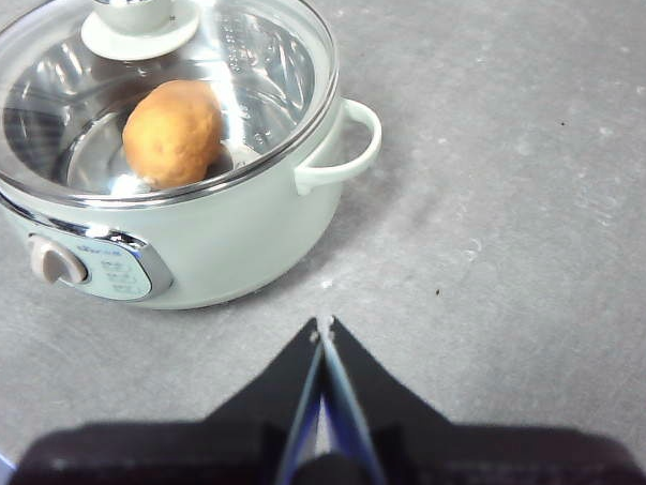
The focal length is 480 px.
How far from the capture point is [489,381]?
0.334m

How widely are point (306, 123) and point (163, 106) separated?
119 millimetres

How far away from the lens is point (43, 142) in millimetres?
358

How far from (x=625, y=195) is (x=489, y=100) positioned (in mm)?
160

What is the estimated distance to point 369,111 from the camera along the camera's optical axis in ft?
1.022

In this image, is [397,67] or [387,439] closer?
[387,439]

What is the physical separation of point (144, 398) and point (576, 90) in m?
0.501

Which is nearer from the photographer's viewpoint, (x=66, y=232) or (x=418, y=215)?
(x=66, y=232)

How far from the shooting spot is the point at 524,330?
35.4cm

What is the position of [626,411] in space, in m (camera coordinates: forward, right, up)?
(0.321, 0.200, -0.112)

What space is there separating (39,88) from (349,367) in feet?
1.188

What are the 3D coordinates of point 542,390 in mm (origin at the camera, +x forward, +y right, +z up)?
(330, 149, -100)

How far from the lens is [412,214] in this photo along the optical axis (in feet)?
1.371

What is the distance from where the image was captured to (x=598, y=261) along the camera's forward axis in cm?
38.7

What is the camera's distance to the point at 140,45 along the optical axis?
28.1cm

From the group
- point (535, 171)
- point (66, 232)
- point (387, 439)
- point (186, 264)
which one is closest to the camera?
point (387, 439)

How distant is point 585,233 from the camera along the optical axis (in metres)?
0.402

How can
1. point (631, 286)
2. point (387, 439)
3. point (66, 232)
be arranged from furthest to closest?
point (631, 286) > point (66, 232) > point (387, 439)

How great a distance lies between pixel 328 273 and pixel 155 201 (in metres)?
0.166

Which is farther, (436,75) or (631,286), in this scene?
(436,75)

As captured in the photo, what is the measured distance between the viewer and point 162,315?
36.6 centimetres

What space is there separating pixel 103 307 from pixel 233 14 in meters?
0.249

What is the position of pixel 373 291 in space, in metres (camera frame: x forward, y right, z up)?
(0.376, 0.039, -0.038)
